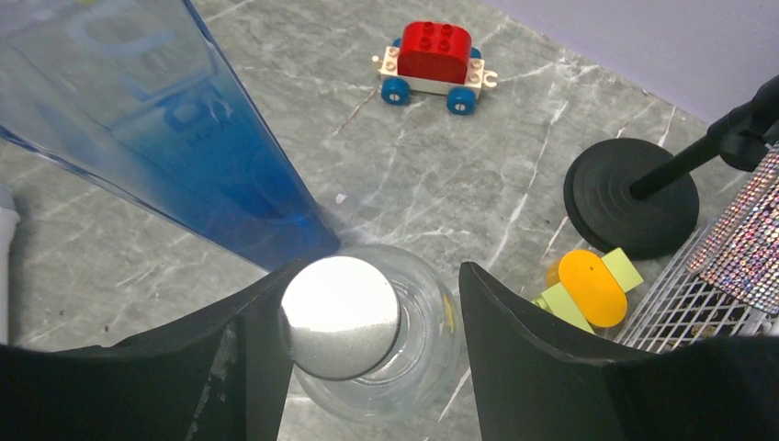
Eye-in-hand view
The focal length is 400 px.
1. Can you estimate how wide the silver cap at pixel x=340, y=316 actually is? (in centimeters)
The silver cap at pixel x=340, y=316: about 3.1 centimeters.
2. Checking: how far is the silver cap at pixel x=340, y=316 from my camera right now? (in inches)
Approximately 4.1 inches.
